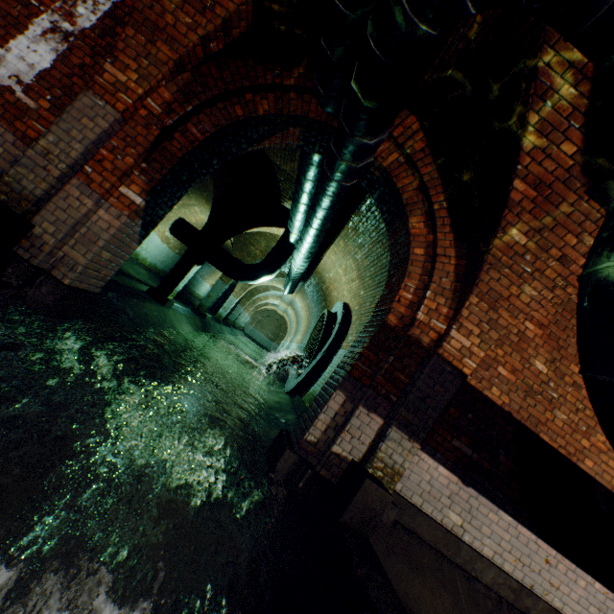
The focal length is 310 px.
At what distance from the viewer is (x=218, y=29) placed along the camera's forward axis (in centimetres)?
344

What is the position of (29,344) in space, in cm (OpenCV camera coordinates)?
(-246, 34, 272)

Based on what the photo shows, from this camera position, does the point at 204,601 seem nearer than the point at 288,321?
Yes

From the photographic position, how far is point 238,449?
3.78 meters

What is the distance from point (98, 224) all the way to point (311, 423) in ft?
11.2

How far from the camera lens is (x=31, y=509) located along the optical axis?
5.84ft

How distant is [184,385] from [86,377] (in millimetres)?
2047

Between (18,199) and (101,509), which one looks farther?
(18,199)

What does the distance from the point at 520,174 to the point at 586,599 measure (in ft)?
17.0

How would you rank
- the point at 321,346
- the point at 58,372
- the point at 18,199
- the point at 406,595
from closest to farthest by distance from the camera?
the point at 406,595 → the point at 58,372 → the point at 18,199 → the point at 321,346

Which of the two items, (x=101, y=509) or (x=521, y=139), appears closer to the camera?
(x=101, y=509)

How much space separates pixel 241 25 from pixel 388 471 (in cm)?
531

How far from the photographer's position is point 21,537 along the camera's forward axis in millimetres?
1648

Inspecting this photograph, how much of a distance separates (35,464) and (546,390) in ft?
17.4

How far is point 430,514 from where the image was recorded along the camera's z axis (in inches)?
144

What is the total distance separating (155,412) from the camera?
354 centimetres

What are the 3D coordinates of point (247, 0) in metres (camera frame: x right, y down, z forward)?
(-0.64, -3.25, 3.25)

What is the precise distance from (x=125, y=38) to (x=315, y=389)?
7.01 meters

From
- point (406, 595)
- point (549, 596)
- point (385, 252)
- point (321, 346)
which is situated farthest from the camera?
point (321, 346)

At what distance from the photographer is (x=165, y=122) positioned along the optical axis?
3.60 m

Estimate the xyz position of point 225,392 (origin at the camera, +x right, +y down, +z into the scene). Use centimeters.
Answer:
(-173, 184, 657)

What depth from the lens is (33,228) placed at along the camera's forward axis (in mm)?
3297

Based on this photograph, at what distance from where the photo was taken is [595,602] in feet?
12.5
